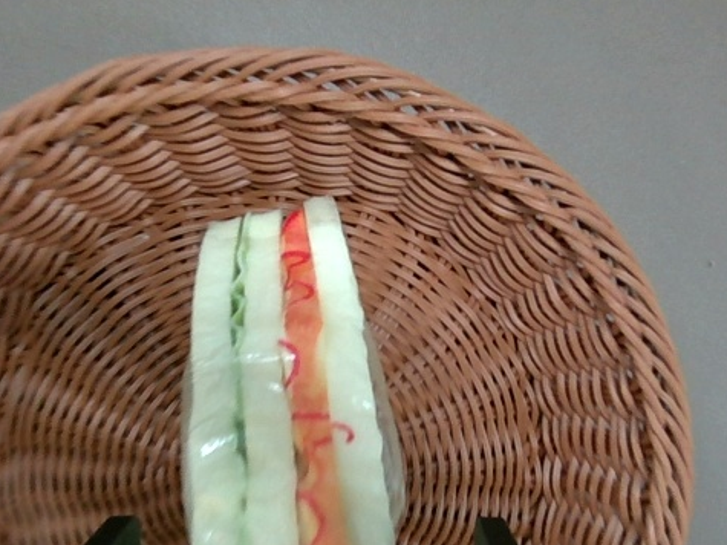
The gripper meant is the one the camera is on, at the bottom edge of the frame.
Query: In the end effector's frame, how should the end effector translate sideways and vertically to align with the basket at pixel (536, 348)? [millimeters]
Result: 82 mm to the right, then 38 mm up.
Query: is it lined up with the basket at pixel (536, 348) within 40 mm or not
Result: No.
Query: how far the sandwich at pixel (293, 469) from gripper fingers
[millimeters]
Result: Approximately 29 mm.
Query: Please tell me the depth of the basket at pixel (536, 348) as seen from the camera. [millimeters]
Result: Approximately 229 mm.
